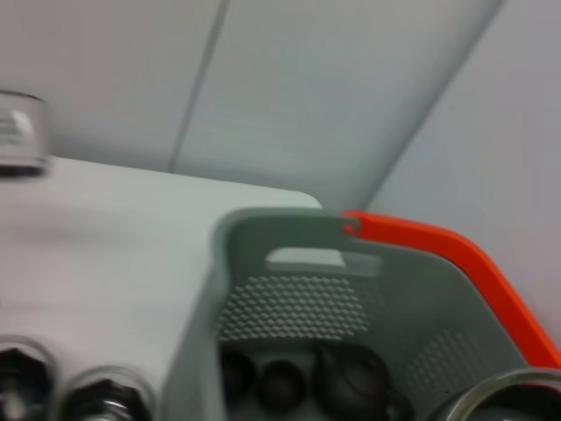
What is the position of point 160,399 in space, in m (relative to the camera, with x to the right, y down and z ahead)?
(-0.100, 0.149, 0.429)

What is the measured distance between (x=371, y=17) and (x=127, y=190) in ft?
1.13

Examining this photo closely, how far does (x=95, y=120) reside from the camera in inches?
24.65

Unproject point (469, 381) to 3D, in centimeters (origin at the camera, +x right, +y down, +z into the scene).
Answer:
(15.7, 14.3, 45.8)

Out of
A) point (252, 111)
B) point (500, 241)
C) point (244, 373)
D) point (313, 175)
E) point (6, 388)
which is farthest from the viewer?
point (313, 175)

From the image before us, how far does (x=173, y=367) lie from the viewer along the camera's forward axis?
1.330 feet

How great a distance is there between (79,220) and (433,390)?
15.57 inches

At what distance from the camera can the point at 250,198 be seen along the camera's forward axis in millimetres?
704

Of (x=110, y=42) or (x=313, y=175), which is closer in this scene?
(x=110, y=42)

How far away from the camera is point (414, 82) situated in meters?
0.69

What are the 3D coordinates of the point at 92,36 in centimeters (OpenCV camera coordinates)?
(-20.0, -18.4, 55.5)

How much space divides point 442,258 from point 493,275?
0.04 metres

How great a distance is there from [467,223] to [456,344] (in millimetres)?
183

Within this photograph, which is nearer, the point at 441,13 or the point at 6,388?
the point at 6,388

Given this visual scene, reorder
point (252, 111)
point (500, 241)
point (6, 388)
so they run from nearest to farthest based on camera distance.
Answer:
1. point (6, 388)
2. point (500, 241)
3. point (252, 111)

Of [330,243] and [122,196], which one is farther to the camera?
[122,196]

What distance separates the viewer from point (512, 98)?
1.875 ft

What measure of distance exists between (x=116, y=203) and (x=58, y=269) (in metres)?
0.12

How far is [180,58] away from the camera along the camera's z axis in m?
0.59

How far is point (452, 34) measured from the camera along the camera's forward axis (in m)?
0.65

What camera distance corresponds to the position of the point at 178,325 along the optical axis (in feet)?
1.70

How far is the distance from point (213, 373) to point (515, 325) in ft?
0.81

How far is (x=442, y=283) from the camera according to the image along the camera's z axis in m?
0.48
